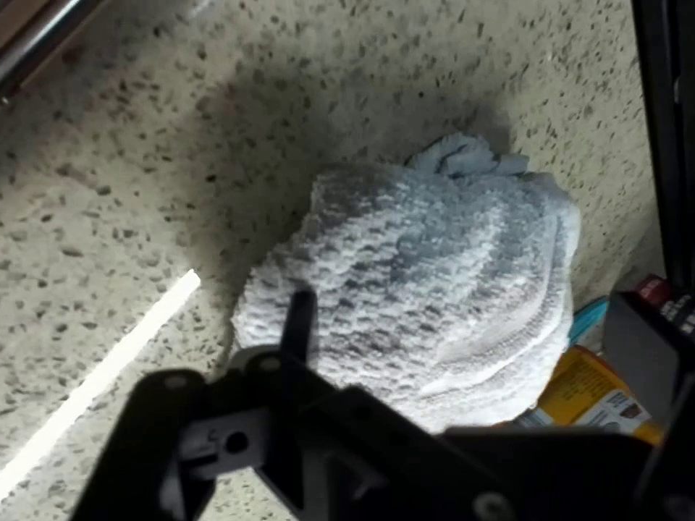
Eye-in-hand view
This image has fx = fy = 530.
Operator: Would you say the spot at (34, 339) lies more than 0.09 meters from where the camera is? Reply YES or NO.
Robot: YES
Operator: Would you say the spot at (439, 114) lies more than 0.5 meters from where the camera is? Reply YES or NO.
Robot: NO
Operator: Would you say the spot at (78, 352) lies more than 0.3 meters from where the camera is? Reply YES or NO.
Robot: NO
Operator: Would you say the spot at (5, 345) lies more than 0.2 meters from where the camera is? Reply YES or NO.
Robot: NO
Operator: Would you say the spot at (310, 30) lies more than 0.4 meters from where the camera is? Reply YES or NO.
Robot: NO
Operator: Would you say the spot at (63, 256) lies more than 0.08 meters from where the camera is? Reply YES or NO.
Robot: YES
